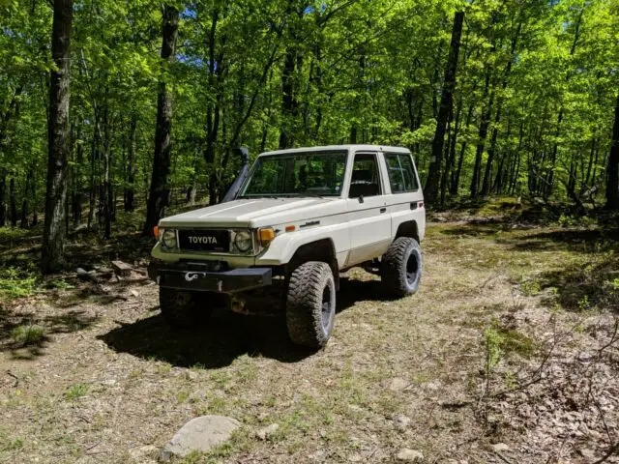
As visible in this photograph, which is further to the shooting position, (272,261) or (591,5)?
(591,5)

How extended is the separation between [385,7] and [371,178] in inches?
454

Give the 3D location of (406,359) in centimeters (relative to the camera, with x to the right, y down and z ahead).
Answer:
(103, 134, 456)

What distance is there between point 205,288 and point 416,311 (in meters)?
3.14

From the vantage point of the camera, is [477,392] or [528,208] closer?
[477,392]

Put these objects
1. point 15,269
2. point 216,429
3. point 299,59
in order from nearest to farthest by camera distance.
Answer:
point 216,429
point 15,269
point 299,59

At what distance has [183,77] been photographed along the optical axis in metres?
8.16

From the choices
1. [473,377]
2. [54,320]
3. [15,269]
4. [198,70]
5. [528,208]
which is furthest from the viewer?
[528,208]

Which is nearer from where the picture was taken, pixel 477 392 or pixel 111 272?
pixel 477 392

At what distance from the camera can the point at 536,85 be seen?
17.7 m

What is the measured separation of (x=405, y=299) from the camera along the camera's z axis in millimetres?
6590

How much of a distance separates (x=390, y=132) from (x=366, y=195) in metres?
15.9

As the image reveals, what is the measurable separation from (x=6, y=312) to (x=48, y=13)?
12902 millimetres

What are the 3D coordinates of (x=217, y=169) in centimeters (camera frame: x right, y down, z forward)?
(-228, -154, 1065)

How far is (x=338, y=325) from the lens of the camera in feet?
18.4

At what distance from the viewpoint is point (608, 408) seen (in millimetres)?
3346

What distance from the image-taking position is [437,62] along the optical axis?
756 inches

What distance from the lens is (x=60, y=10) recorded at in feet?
23.0

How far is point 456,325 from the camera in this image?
5.41 metres

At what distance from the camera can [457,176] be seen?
28.4 meters

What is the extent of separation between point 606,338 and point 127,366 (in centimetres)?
498

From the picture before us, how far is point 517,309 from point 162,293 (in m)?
4.53

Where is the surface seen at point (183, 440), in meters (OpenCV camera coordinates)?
(-0.94, 1.55, 3.21)
